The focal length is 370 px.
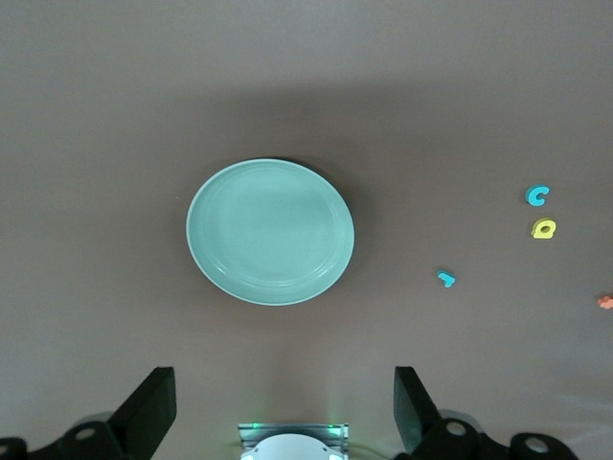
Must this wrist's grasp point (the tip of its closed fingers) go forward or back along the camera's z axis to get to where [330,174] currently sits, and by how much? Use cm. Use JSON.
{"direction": "forward", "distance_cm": 26.2}

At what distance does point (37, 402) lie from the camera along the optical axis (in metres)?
0.625

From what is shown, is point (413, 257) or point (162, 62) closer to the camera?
point (162, 62)

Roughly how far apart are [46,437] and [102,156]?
1.904 feet

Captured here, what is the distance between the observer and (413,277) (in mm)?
494

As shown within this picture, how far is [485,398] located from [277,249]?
44.3cm

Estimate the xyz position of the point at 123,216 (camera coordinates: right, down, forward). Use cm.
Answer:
(-22.9, -2.2, 45.4)

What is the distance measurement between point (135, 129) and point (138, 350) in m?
0.340

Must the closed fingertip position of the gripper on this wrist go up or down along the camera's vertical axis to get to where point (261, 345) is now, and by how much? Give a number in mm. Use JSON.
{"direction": "down", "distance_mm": 105}

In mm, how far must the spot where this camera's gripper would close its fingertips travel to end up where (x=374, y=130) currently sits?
306

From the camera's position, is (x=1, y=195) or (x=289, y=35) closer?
(x=289, y=35)

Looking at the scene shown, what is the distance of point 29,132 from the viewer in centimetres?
40.5

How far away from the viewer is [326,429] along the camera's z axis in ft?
2.157

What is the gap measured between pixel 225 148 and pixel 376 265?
0.239 metres

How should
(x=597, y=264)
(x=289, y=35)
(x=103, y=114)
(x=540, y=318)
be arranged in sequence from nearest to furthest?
(x=289, y=35)
(x=103, y=114)
(x=597, y=264)
(x=540, y=318)

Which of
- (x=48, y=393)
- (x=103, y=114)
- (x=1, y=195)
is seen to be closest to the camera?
(x=103, y=114)

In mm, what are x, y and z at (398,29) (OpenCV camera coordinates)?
(86, -197, 355)

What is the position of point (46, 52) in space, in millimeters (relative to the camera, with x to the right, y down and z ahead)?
(-262, -181, 367)

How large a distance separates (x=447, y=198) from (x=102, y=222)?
0.423m

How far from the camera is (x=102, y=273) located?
1.627 ft

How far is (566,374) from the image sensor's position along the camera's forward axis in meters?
0.584

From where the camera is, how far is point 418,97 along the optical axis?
1.262 feet

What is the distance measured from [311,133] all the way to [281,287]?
0.664 feet

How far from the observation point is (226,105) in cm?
39.1

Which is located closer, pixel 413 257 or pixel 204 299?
pixel 413 257

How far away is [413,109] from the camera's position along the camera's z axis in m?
0.391

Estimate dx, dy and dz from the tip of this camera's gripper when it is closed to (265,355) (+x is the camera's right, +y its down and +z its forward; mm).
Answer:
(-56, 123, 403)
